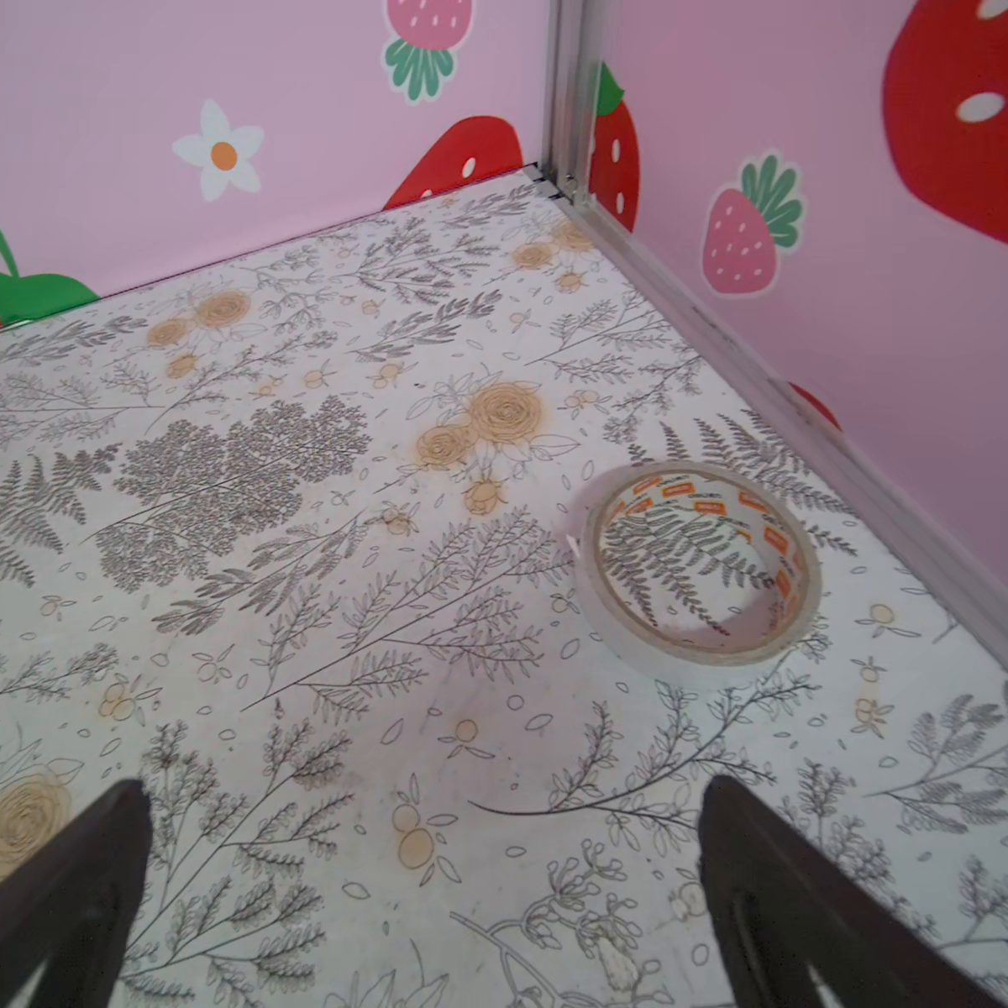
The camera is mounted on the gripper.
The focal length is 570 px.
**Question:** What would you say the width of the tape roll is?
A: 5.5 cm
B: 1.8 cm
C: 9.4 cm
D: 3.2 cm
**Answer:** C

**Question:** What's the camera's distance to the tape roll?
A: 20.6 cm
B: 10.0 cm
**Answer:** A

